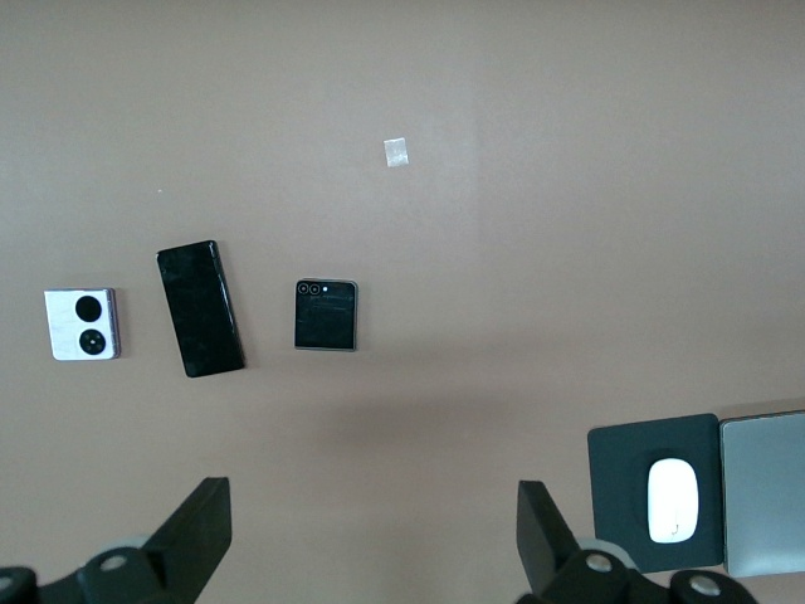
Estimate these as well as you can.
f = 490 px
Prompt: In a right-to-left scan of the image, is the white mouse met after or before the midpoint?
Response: before

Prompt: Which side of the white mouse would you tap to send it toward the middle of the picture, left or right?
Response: right

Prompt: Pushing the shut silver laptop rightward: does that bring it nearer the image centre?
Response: no

